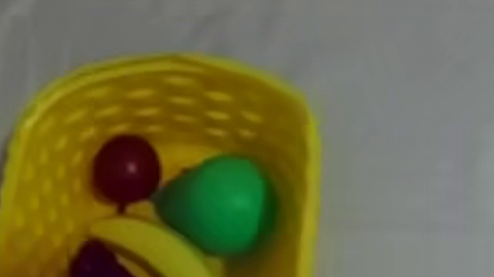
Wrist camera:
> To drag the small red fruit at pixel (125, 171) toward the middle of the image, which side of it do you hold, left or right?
Right.
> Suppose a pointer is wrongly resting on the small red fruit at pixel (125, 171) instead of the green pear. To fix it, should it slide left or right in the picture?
Right.
